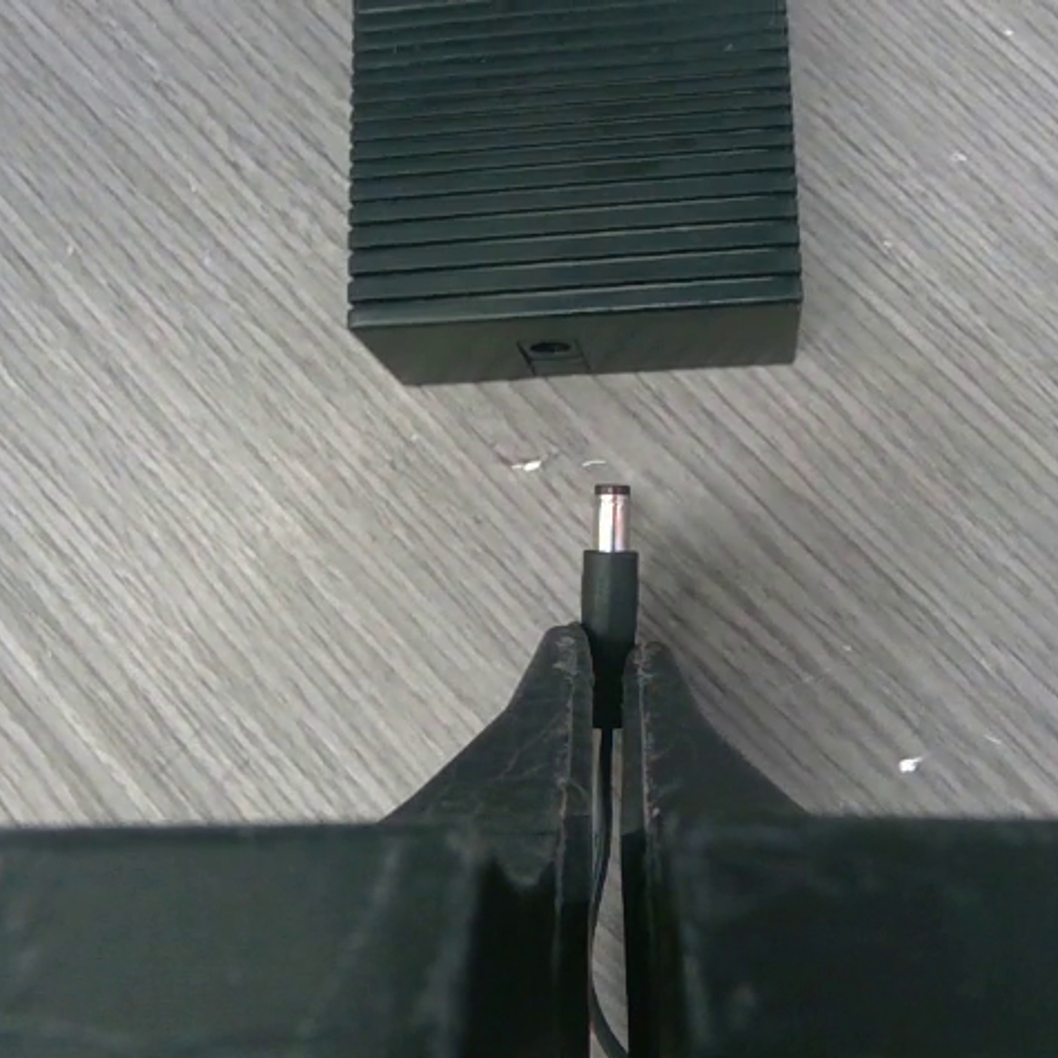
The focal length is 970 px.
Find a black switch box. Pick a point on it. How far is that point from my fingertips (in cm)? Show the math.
Where the fingertips would meet: at (612, 663), depth ≈ 14.9 cm
Black switch box: at (575, 221), depth ≈ 13.7 cm
Forward = object depth - fingertip depth = 13.7 - 14.9 = -1.2 cm
Right of the fingertips ≈ -0.5 cm
Down from the fingertips ≈ -6.4 cm
Straight-line distance = √(forward² + right² + down²) = √((-1.2)² + (-0.5)² + (-6.4)²) = 6.5 cm
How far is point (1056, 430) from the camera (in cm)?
15.3
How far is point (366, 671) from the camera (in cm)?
16.0
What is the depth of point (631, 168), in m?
0.137
